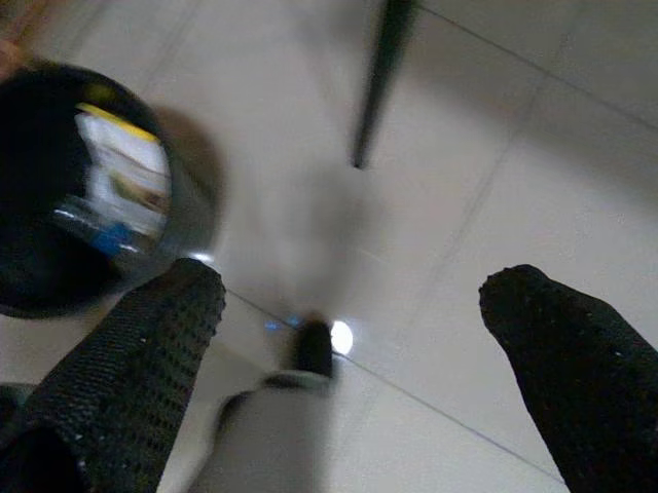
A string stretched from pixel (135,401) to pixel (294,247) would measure 577 mm.
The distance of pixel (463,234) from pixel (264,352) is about 353 mm.
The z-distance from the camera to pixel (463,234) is 639 mm.
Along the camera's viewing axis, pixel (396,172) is 643 mm out.
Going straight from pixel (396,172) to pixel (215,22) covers 374 mm.
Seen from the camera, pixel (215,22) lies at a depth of 661 mm.
